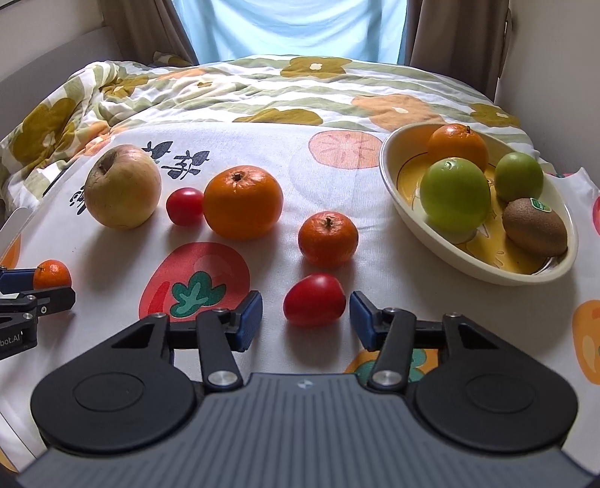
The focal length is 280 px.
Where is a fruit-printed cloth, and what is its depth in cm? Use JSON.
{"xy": [107, 99], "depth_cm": 82.5}
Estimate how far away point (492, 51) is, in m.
0.912
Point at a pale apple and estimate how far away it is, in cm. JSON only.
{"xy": [122, 190], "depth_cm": 17.7}
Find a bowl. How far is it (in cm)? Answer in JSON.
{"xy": [486, 255], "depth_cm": 18.1}
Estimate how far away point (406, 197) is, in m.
0.222
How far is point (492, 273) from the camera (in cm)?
13.7
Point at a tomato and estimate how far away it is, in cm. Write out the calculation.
Pixel: (315, 302)
Edge pixels: (283, 312), (343, 290)
Span in the image = √((343 − 283)² + (312 − 290)²) = 64 px
True span ≈ 3.5 cm
Distance from the camera = focal length × true span / span in the image = 280 × 3.5 / 64 = 15.3 cm
